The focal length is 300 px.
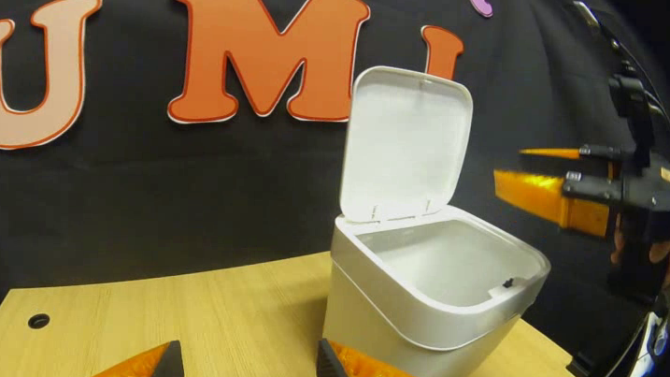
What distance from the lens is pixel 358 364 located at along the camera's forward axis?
0.372ft

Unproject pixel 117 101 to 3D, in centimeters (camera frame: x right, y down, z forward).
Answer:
(-34.3, -17.9, 38.1)

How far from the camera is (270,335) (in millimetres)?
483

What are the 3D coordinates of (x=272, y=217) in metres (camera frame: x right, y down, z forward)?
(-0.138, 0.073, 0.651)

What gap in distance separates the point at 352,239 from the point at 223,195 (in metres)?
0.354

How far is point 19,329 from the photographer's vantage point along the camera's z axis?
26.2cm

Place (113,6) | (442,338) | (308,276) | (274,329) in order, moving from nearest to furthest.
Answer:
(442,338), (113,6), (274,329), (308,276)

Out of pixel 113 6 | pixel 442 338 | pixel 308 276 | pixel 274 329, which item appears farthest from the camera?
pixel 308 276

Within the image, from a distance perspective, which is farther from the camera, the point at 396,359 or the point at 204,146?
the point at 204,146

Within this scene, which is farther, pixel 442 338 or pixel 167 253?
pixel 167 253

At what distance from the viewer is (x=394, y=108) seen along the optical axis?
342 mm

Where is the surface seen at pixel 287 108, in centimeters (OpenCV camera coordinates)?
(-8.7, -18.0, 57.1)

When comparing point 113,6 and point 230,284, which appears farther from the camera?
point 230,284

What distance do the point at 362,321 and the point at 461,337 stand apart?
119mm

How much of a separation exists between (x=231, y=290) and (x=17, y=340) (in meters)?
0.495

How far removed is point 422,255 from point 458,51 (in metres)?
0.736

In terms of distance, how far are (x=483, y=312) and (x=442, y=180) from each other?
0.255 metres

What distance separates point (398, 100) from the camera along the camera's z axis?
0.340 meters

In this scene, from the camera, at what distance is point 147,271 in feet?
1.738

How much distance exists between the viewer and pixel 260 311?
539 millimetres

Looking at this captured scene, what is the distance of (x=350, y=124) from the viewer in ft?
1.043

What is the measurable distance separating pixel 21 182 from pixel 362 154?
1.874 ft

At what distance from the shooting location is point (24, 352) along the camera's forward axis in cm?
22.6
